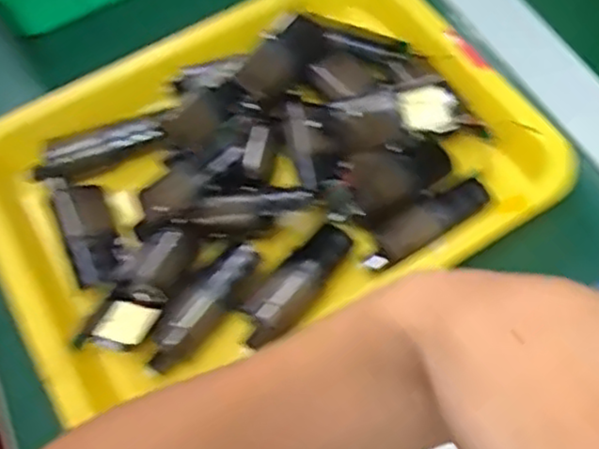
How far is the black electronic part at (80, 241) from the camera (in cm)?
42.9
